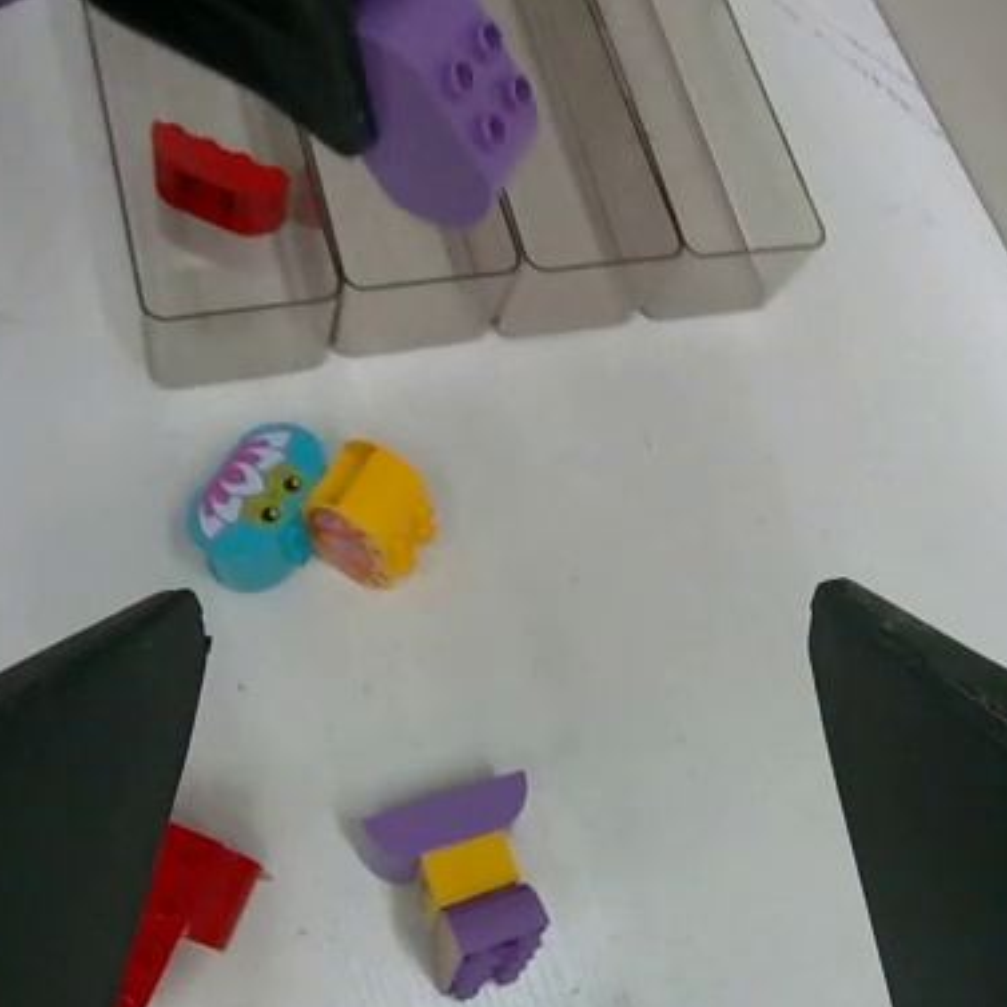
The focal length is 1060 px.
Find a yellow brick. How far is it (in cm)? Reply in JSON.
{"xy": [474, 866], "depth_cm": 37.4}
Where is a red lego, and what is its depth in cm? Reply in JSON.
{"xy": [207, 182], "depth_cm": 45.9}
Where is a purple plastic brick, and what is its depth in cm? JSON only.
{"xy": [450, 97], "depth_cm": 27.1}
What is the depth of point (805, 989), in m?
0.425
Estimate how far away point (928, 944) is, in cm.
10.5
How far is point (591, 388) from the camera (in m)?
0.508
